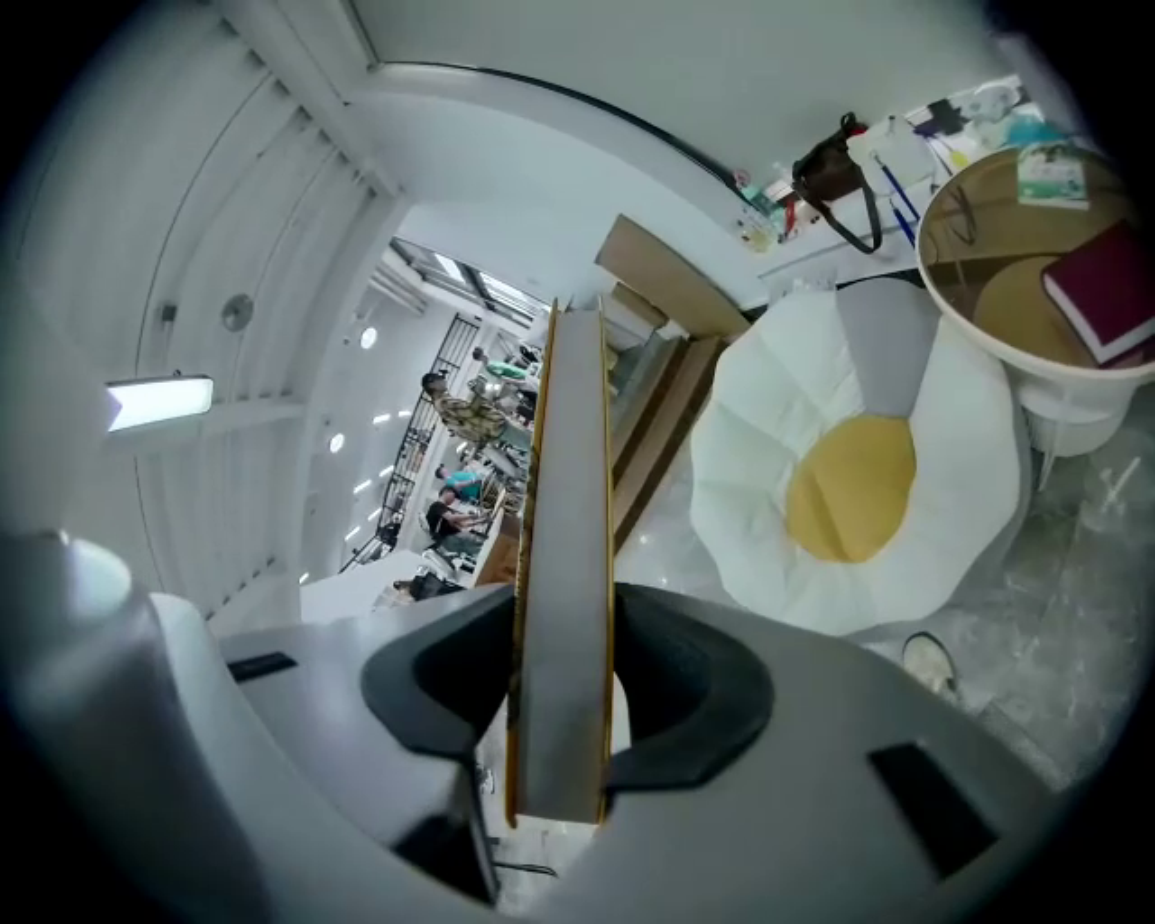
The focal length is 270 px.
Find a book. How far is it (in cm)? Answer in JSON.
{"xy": [562, 598], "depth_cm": 8.9}
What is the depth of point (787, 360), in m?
0.631
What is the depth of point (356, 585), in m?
4.223
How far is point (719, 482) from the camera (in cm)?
77.5
